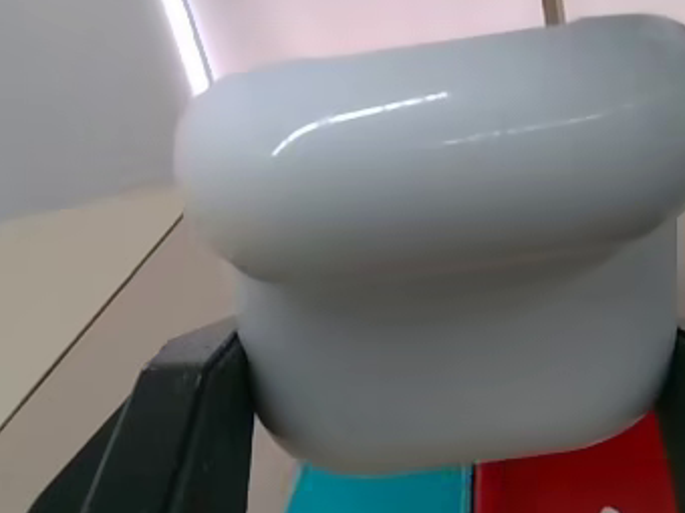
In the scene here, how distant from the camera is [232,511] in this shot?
3.21 inches

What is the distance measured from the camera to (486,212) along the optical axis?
72 mm

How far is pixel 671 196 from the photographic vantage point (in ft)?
0.236

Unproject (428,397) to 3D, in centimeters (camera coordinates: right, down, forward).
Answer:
(1.0, 1.6, 8.9)

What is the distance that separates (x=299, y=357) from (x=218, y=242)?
0.059 feet

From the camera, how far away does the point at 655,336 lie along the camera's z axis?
8.5 centimetres

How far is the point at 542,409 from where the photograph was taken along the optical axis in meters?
0.088

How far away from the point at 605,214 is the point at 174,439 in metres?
0.044

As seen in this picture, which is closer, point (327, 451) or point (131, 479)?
point (131, 479)

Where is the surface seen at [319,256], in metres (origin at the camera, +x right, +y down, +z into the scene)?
(-0.002, 0.000, 0.075)

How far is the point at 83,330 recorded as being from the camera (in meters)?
0.473

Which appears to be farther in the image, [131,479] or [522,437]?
[522,437]

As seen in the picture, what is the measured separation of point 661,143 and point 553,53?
0.042ft

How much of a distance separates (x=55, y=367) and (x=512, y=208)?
41.0 centimetres

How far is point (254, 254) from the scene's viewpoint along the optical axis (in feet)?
0.248

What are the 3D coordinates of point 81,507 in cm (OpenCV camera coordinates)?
(-2.1, 2.0, 6.4)

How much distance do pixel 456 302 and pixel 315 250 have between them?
18 mm

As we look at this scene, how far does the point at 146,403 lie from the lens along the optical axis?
0.075m

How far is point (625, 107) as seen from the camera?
0.069 m

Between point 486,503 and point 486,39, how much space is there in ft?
0.618
